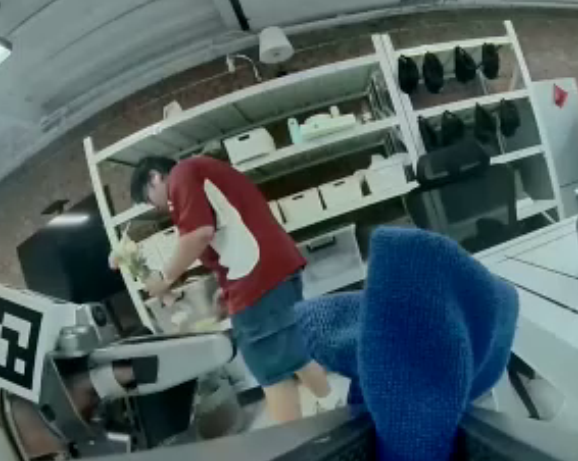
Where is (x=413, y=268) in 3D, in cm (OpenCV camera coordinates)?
(3.2, 1.0, 7.7)

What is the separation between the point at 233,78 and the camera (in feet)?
8.66

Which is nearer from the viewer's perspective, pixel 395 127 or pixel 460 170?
pixel 460 170

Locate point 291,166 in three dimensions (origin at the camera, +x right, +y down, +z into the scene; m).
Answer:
(0.004, -0.477, 2.385)

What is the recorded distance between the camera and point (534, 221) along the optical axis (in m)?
1.96

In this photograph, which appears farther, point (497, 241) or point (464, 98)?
point (464, 98)

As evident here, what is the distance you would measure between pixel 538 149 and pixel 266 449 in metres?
2.42

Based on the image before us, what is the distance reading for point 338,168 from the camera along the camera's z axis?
246.2 centimetres

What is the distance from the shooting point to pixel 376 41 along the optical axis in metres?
1.81

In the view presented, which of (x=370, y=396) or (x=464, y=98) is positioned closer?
(x=370, y=396)

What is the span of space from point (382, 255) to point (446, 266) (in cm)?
1.8

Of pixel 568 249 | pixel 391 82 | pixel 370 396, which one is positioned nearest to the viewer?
pixel 370 396

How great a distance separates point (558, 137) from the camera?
165.3cm

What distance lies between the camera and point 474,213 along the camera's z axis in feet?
4.01

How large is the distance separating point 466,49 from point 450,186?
126.9 centimetres

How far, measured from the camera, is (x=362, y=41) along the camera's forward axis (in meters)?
2.51

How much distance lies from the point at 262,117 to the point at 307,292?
4.618 ft

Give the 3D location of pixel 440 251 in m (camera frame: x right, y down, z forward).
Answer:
(0.040, 0.006, 0.076)

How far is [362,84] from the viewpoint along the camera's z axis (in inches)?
88.26

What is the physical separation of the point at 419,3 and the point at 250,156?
2.05 m

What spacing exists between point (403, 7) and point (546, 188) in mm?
2002

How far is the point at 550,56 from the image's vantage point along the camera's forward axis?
2.21 meters

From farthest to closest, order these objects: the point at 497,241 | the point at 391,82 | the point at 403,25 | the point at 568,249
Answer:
the point at 403,25 > the point at 391,82 > the point at 497,241 > the point at 568,249
